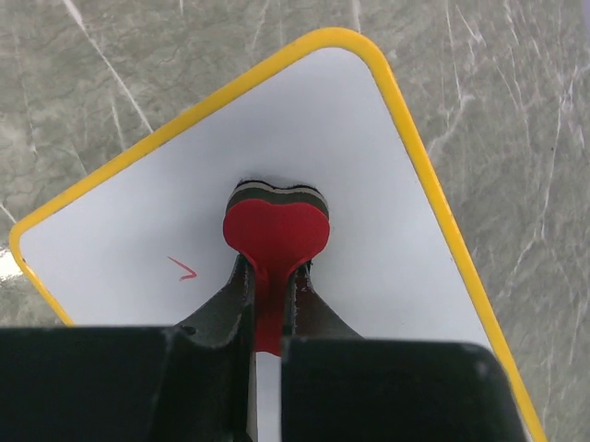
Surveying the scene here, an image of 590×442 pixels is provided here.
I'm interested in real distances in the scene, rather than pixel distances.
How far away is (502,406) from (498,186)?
1.366 feet

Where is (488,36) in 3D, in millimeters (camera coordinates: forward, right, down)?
(378, 206, -198)

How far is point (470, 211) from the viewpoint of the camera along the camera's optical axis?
1.222 feet

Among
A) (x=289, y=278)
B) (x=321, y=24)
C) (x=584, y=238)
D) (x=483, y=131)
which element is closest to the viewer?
(x=289, y=278)

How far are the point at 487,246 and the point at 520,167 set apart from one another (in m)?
0.104

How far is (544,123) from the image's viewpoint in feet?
1.391

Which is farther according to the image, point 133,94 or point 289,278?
point 133,94

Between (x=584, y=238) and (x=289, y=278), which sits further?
(x=584, y=238)

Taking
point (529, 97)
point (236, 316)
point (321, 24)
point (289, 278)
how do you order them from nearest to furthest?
point (236, 316) < point (289, 278) < point (321, 24) < point (529, 97)

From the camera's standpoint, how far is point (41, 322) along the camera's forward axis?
8.48 inches

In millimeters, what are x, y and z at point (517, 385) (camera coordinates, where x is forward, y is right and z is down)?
(416, 262, 189)

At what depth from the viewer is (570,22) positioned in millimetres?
439

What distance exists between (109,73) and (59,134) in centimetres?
5.0

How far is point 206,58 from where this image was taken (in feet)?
0.825

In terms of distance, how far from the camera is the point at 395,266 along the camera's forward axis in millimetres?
148

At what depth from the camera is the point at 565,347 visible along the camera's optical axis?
1.499ft

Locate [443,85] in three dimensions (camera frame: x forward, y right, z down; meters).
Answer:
(0.352, 0.148, -0.136)

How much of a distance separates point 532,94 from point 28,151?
1.603 feet

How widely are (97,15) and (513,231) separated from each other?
17.18 inches

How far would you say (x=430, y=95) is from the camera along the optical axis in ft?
1.130

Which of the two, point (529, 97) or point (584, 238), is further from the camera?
point (584, 238)

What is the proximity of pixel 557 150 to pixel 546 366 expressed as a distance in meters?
0.267

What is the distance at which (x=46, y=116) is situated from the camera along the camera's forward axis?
8.37 inches
